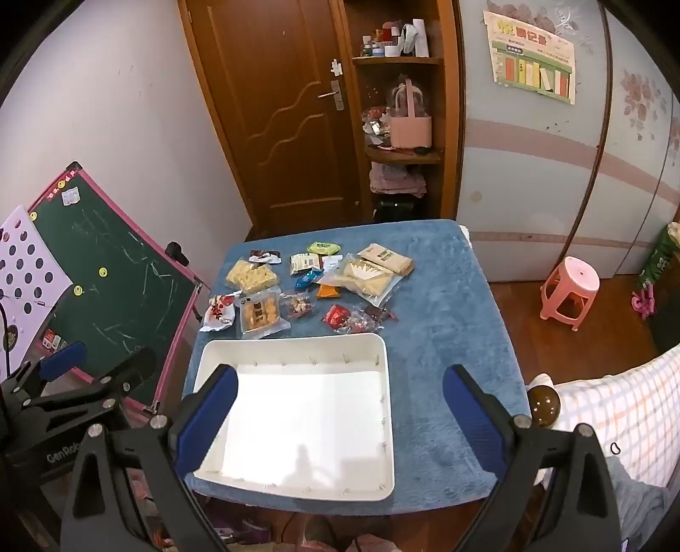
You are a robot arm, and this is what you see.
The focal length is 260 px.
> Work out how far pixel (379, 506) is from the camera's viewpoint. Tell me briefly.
11.3 inches.
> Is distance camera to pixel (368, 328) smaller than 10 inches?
nope
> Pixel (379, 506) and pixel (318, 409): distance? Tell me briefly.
About 7.7 inches, straight-line.
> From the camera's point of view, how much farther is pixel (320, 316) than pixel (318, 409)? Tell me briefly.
Approximately 4.9 inches.
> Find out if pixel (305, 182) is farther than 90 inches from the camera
nope
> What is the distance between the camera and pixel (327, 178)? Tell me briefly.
Depth: 63.4 inches.
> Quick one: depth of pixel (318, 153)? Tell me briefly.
Somewhere near 57.9 inches.
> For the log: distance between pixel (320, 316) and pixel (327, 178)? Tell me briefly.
Somewhere around 53.1 inches.
